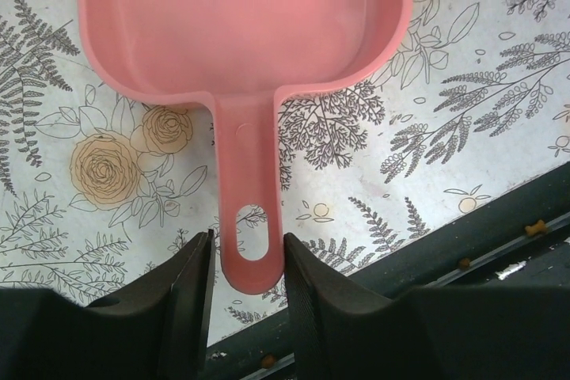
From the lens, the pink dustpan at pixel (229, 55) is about 0.165 metres away.
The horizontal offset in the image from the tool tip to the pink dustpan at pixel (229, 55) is 0.009 metres left.
